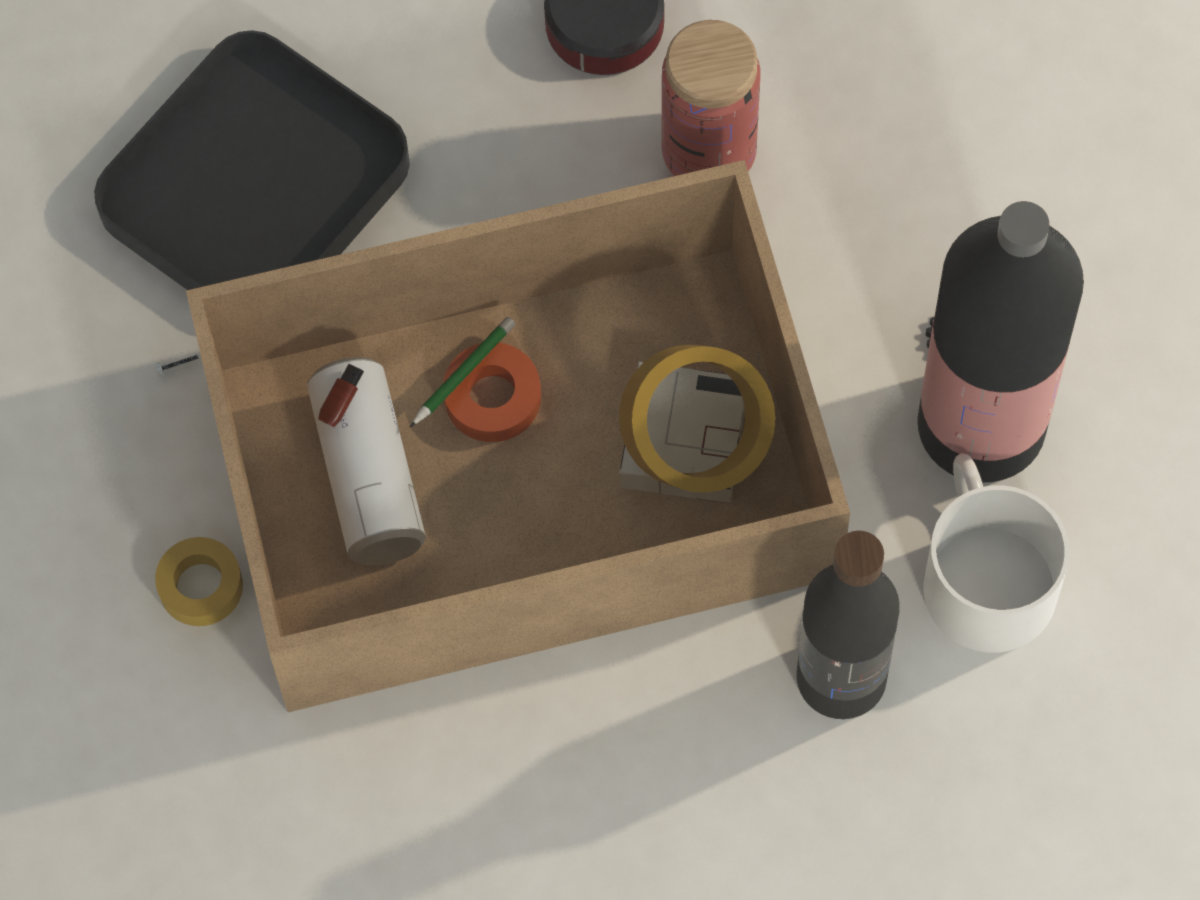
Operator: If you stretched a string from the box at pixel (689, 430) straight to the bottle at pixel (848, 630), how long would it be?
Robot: About 0.25m.
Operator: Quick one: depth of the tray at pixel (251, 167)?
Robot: About 2.53m.
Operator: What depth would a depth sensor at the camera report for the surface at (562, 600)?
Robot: About 2.31m.
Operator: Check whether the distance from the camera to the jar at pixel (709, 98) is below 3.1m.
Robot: Yes.
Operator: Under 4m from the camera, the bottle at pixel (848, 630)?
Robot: Yes.
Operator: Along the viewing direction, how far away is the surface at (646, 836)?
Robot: About 2.34m.
